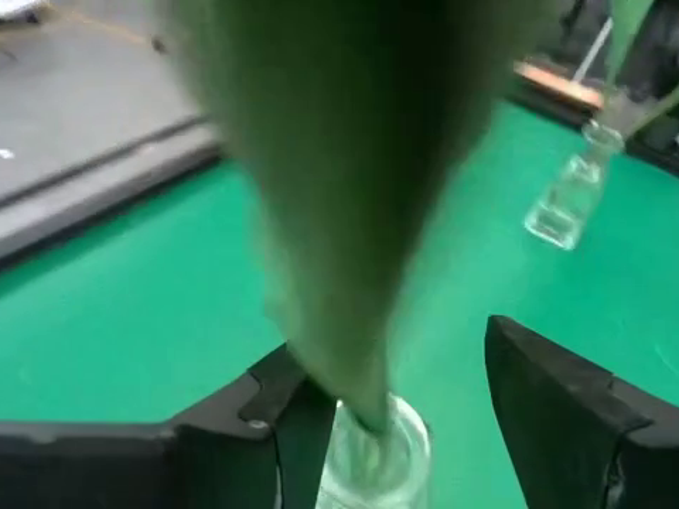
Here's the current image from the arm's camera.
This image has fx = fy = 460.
Sideways and up-down adjustment to point the claw at the green leaf near (627, 20) (cm)? 17.2 right, then 10.3 up
Estimate how much forward motion is left before the fingertips draw even with the green leaf near (627, 20). In cm, please. Just the number. 25.1
